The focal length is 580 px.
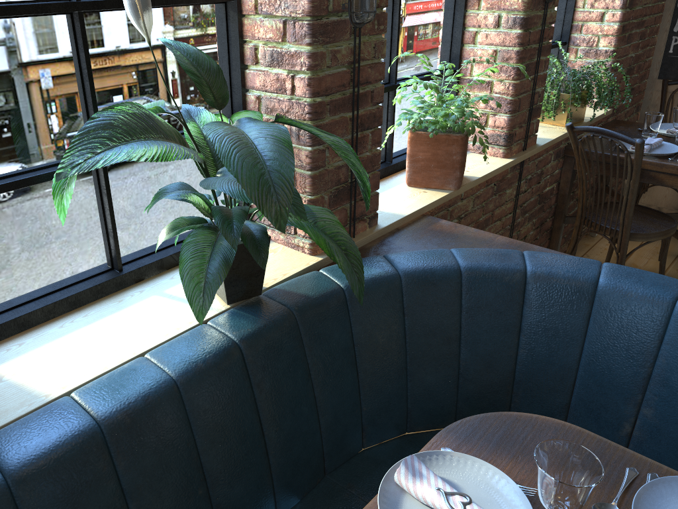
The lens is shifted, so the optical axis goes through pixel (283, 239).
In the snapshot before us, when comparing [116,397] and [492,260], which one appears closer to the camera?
[116,397]

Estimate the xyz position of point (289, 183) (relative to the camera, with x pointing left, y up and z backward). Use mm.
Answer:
(-9, 99, -1044)

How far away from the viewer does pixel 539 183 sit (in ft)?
9.20

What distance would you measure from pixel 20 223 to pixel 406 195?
129cm

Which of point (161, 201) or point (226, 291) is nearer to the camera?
point (226, 291)

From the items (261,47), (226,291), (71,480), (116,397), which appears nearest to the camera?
(71,480)

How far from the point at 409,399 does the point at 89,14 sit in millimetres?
1262

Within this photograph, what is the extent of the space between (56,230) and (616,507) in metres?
1.28

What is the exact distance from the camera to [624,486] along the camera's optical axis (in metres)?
1.08

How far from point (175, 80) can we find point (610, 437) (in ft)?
4.76

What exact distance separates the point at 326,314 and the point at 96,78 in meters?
0.78

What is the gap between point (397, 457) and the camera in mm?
1560

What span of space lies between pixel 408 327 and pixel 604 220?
1702 millimetres

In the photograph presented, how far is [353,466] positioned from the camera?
1.54 m

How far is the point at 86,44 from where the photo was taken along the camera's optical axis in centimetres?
127

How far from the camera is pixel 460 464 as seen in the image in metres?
1.13

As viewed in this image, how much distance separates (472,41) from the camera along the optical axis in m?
2.37

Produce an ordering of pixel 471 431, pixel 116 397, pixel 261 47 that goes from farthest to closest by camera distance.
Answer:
pixel 261 47
pixel 471 431
pixel 116 397

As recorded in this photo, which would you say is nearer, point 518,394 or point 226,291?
point 226,291

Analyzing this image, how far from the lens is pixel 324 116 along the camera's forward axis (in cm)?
151

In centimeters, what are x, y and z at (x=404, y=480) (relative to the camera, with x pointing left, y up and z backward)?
(-22, -44, -107)

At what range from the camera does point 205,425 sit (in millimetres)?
1202

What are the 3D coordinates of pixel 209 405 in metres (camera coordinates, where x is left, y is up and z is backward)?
(0.15, -0.34, -1.21)
